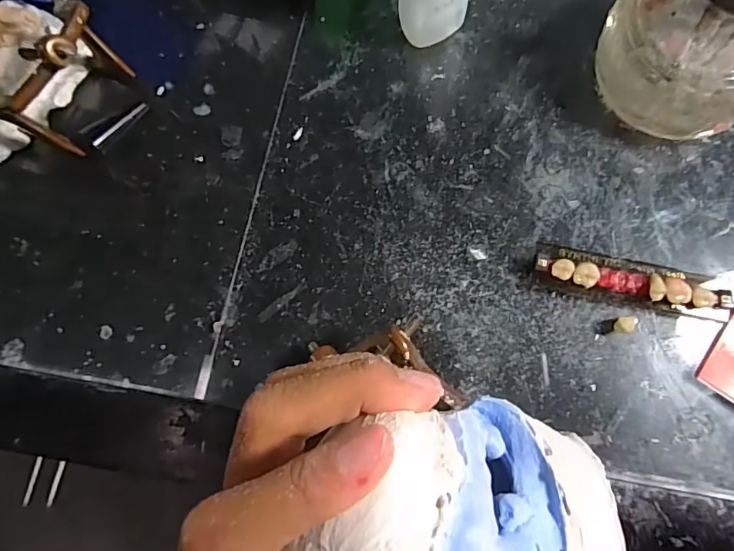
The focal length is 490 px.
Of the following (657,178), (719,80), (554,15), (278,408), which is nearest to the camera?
(278,408)

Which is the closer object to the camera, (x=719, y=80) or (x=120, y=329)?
(x=719, y=80)

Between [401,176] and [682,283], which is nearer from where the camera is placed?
[682,283]

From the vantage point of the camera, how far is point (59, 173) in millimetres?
259

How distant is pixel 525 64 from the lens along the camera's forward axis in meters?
0.23

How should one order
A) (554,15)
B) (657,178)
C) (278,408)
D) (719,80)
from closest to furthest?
(278,408) < (719,80) < (657,178) < (554,15)

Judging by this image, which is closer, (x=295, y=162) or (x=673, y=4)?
(x=673, y=4)

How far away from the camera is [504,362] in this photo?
0.688ft

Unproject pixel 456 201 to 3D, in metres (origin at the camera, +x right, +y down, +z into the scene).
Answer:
(0.043, -0.035, 0.227)

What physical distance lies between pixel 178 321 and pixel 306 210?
0.247ft

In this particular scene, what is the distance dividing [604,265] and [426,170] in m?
0.09

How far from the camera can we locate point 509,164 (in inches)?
8.80

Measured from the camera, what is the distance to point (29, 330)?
0.800ft

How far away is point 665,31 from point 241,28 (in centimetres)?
20.5

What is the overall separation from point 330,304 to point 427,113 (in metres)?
0.10

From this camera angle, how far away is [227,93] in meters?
0.26

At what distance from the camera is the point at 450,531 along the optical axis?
110 mm

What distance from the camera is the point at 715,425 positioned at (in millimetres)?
188

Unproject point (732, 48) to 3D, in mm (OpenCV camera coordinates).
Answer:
(141, -88, 167)

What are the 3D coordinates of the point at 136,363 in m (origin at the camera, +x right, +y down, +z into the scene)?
(-0.099, 0.038, 0.234)

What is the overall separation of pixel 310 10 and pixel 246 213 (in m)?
0.12

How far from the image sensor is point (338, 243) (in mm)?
229

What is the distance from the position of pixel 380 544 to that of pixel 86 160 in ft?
0.76
